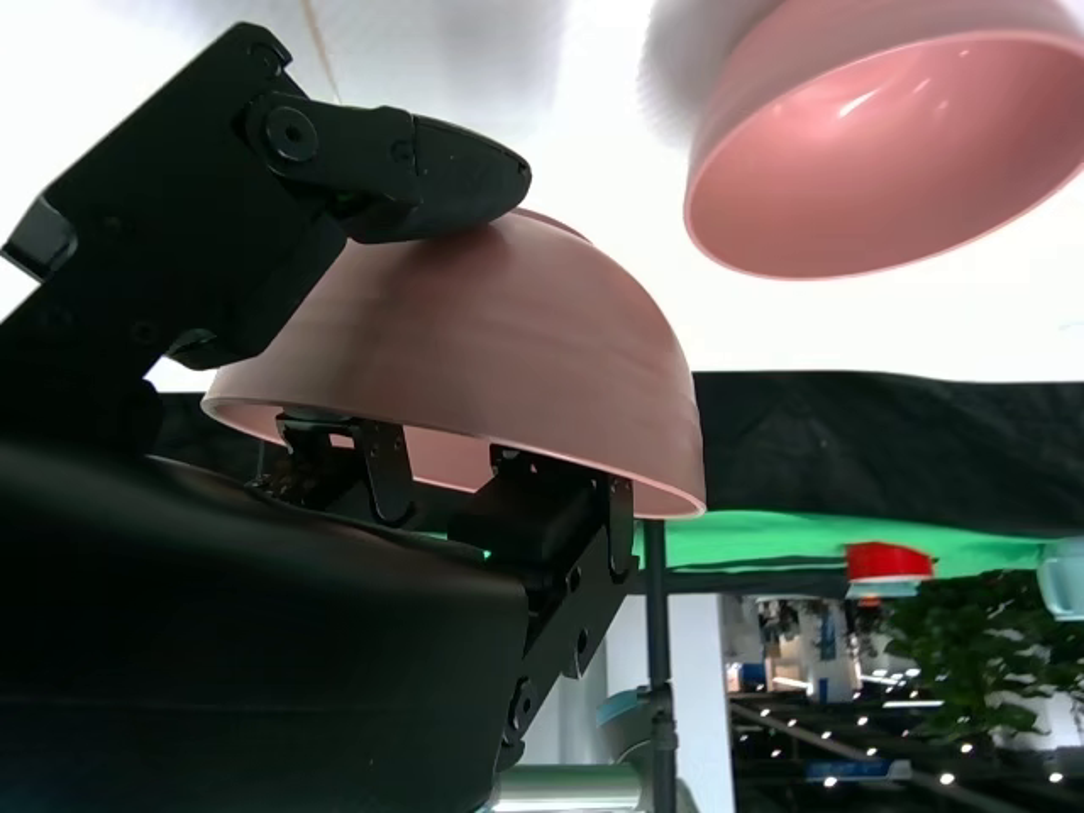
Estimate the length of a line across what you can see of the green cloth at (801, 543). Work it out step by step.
Real size ~ 45.1 cm
Endpoints: (667, 540), (1040, 550)
Size in pixels = sqrt((1040 - 667)**2 + (550 - 540)**2) = 373 px
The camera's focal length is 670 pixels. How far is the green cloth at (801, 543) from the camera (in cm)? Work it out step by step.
Depth = focal length * real size / size in pixels = 670 * 45.1 / 373 = 81.0 cm
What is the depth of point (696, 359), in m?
0.50
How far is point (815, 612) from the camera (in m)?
4.72
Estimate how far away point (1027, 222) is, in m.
0.34
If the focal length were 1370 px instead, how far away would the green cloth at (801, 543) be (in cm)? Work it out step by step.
Depth = focal length * real size / size in pixels = 1370 * 45.1 / 373 = 165.6 cm
